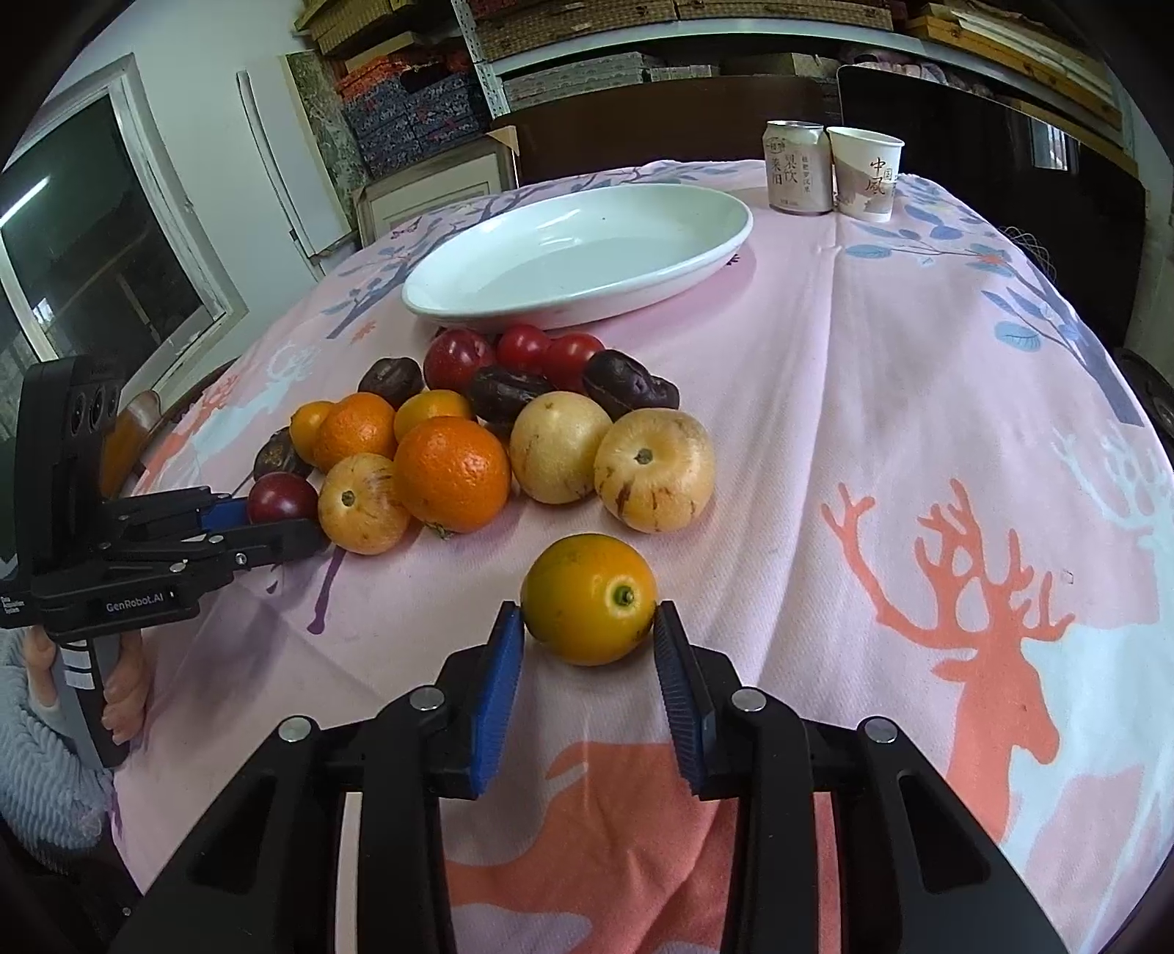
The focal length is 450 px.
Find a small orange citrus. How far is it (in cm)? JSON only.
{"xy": [587, 586], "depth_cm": 10.8}
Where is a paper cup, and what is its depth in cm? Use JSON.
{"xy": [867, 179], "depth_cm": 25.7}
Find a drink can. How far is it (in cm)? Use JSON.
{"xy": [795, 175], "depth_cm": 29.2}
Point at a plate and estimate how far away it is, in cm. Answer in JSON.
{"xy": [571, 313], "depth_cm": 21.6}
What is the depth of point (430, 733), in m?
0.068
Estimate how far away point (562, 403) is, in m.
0.156
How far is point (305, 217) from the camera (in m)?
1.065
